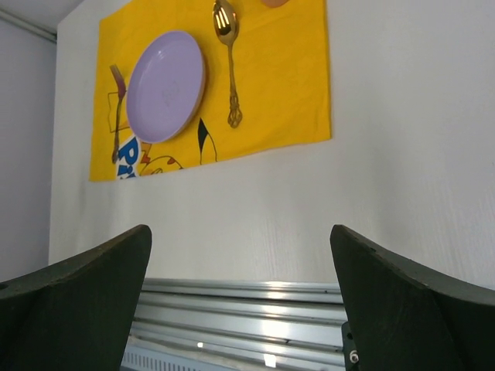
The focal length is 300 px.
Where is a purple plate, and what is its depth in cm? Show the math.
Pixel: (165, 89)
Edge pixels: (150, 142), (182, 31)
Size in pixels = √((182 - 150)² + (142 - 31)²) = 116 px
Physical size ≈ 19.7 cm
Distance from the camera = focal length · physical size / size in pixels = 300 · 19.7 / 116 = 50.9 cm
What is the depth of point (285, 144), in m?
0.402
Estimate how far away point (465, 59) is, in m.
0.298
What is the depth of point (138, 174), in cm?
57.6
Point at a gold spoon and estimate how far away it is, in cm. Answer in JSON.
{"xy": [226, 22], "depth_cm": 45.8}
